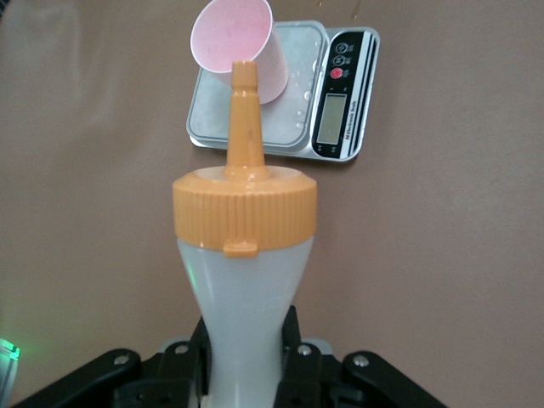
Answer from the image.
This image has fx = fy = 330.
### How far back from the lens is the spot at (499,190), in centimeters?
29.6

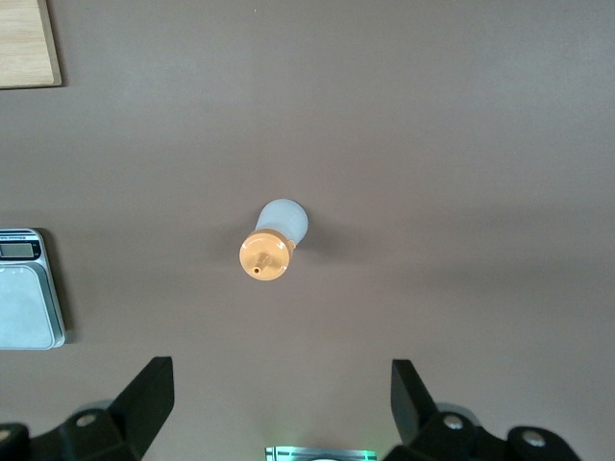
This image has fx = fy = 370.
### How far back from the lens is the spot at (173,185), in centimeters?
53.9

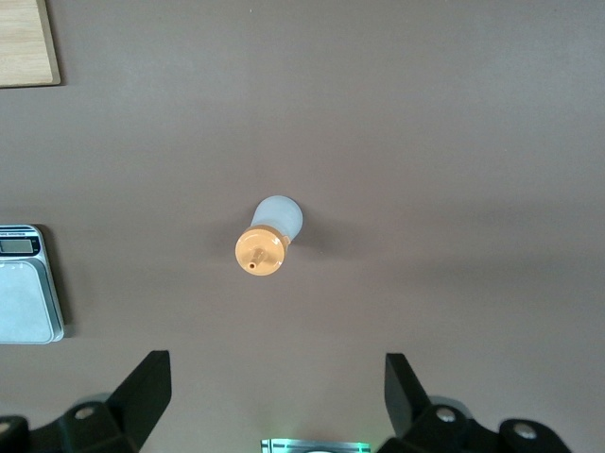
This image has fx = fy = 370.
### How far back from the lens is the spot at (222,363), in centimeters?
61.9

